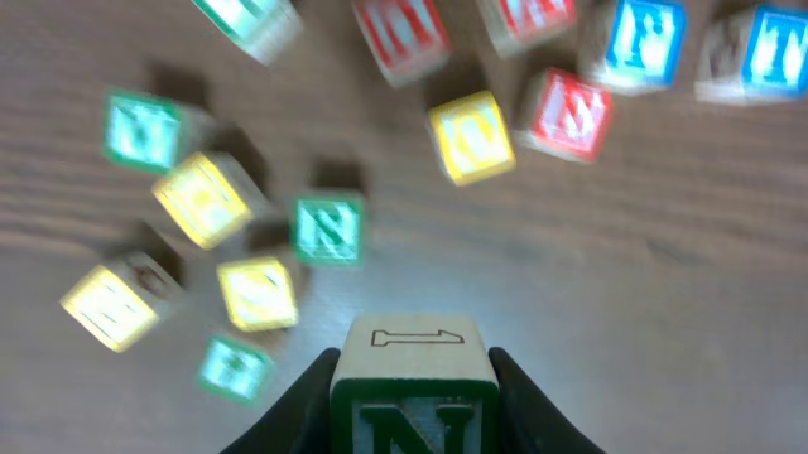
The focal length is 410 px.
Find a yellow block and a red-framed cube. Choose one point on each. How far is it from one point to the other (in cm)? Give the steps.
Yellow block: pixel (467, 120), depth ≈ 18.1 cm
Red-framed cube: pixel (399, 23), depth ≈ 17.3 cm
Gap across the image ≈ 4.9 cm
Depth gap = 18.1 − 17.3 = 0.8 cm
Total distance = √(gap across the image² + depth gap²) = √(4.9² + 0.8²) = 5.0 cm
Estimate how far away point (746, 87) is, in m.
0.188
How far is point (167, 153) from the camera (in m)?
0.180
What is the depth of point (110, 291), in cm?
19.0
